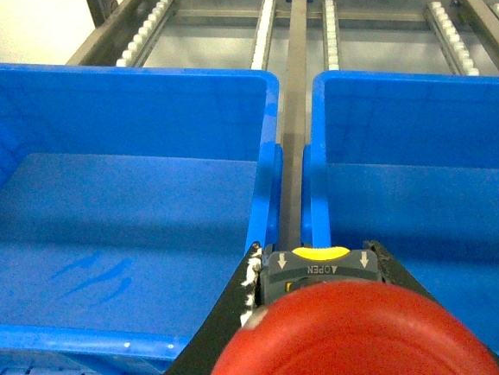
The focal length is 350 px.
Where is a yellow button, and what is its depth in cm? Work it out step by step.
Pixel: (317, 254)
Endpoints: (296, 254), (347, 253)
Span in pixels = √((347 − 296)² + (254 − 253)²) = 51 px
Real span ≈ 1.3 cm
Distance from the camera = focal length × real span ÷ span in pixels = 350 × 1.3 ÷ 51 = 8.9 cm
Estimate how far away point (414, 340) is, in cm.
7.0
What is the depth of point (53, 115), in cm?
49.0
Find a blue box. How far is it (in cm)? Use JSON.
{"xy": [141, 175], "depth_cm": 52.6}
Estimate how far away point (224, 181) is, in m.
0.52
